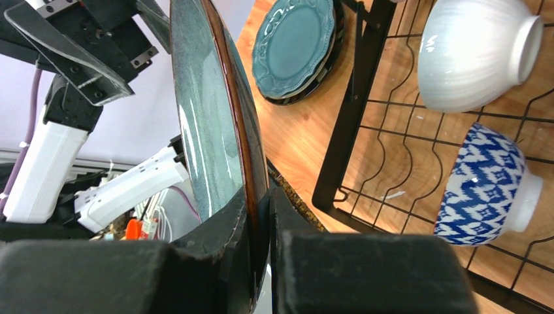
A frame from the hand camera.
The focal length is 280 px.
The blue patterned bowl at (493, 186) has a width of 7.0 cm.
